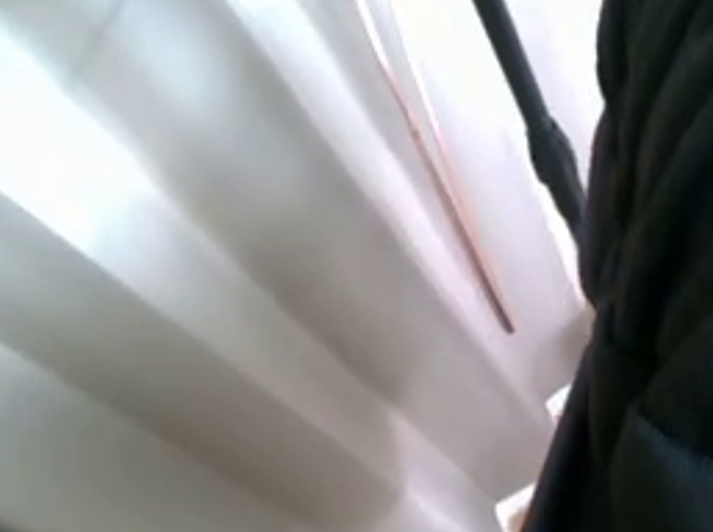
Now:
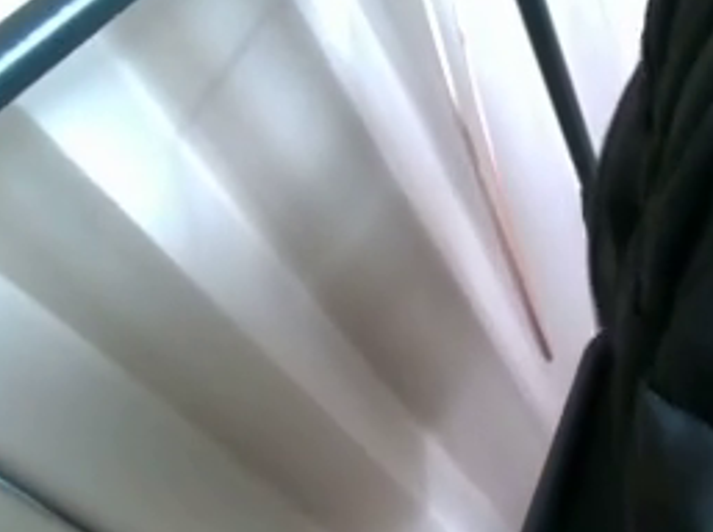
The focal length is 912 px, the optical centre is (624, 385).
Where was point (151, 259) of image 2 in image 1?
[52, 248]
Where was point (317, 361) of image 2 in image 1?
[256, 339]
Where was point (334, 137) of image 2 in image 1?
[243, 88]
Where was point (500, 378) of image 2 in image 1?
[462, 348]
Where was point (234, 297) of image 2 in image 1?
[159, 284]
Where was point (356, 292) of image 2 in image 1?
[291, 260]
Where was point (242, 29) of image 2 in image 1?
out of view
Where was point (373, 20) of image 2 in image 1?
out of view
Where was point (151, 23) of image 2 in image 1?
out of view
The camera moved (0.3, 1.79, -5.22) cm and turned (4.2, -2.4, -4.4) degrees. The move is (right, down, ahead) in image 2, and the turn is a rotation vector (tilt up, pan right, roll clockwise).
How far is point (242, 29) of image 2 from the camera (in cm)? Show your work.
Same point in image 1: out of view, so can't triangulate
Depth by eye: about 70.9 cm
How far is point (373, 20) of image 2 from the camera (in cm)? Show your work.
Same point in image 1: out of view, so can't triangulate
Depth by eye: about 83.8 cm
